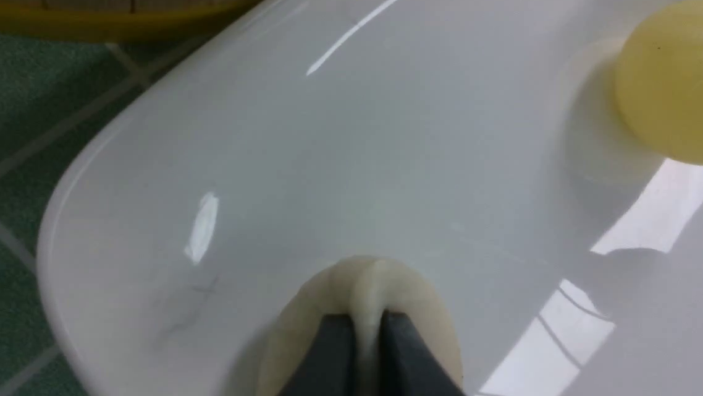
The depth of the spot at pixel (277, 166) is 133 millimeters.
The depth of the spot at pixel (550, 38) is 170 millimeters.
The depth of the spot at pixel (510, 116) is 162 millimeters.
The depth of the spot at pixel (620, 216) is 173 millimeters.
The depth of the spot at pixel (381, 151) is 145 millimeters.
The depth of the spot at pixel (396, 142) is 147 millimeters.
